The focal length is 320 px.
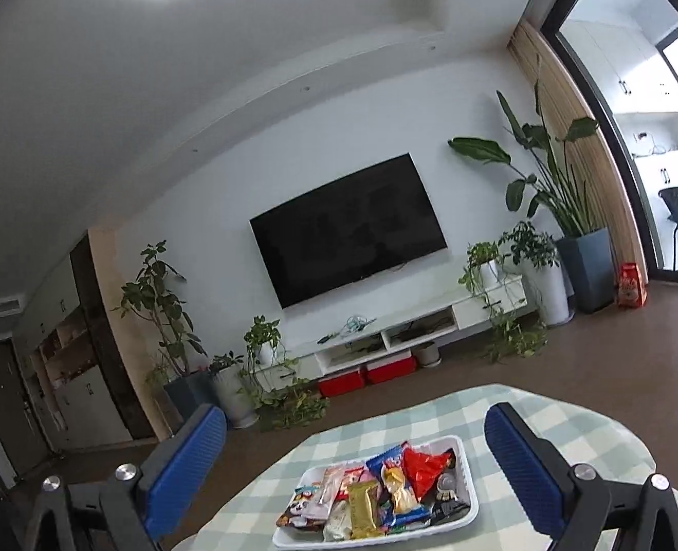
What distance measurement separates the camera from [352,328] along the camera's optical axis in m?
2.288

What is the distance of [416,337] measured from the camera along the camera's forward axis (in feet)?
7.022

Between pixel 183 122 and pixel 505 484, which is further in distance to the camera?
pixel 183 122

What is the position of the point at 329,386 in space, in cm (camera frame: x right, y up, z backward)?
(-7.8, -83.4, -226.5)

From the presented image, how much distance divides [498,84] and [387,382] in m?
2.751

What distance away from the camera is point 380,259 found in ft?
7.669

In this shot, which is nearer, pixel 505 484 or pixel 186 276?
pixel 505 484

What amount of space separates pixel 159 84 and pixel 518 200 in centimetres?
273.7

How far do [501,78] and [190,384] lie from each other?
379.1cm

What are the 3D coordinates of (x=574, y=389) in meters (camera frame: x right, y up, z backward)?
(1.077, -0.488, -1.069)

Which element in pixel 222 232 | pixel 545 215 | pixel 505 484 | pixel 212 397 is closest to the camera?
pixel 505 484

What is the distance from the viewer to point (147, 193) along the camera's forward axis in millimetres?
2726

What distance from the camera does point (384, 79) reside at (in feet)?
7.759

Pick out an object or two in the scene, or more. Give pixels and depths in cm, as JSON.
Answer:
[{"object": "red packet", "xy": [425, 465], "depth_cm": 35.2}, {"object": "gold bar", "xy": [364, 509], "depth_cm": 31.1}]

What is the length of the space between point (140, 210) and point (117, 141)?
33.62 inches

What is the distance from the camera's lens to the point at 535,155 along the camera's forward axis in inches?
77.48

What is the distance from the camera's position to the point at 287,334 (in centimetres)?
249.1

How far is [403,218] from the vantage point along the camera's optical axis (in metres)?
2.297
